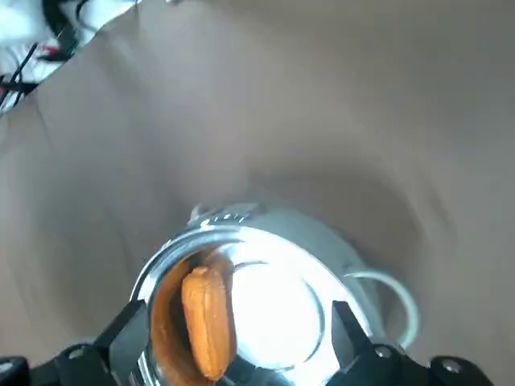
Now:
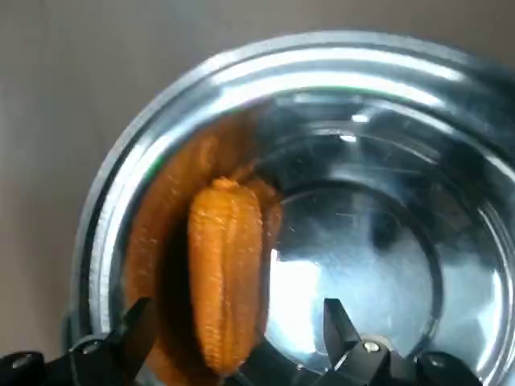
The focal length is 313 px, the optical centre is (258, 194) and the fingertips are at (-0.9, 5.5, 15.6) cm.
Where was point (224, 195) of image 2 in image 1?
[199, 280]
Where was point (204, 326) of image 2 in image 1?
[199, 353]
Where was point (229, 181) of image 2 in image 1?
[202, 268]
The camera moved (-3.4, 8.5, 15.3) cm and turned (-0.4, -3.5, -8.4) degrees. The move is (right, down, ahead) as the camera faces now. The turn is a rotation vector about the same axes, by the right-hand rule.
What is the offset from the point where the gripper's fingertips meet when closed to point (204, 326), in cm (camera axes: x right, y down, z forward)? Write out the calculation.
In image 1: (199, 353)
Lens distortion: small, but the shift is too small to rely on once the turn is undone
Estimated depth ≈ 19.5 cm
Right of the camera = (x − centre x) × depth / focal length = (204 − 258) × 19.5 / 313 = -3.4 cm
Down from the camera = (y − centre y) × depth / focal length = (326 − 194) × 19.5 / 313 = 8.2 cm
From the fingertips = (right, down, depth) − fingertips = (-3.4, 8.2, 19.5) − (-0.9, 5.5, 15.6) = (-2.5, 2.7, 3.9) cm
Between the fingers? no
